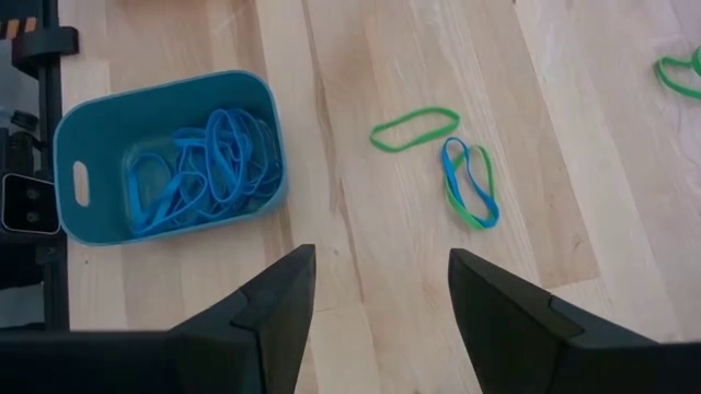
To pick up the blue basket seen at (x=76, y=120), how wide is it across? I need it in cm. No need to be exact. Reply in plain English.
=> About 11 cm.
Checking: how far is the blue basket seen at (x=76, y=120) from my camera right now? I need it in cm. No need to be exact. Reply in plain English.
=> Around 24 cm.
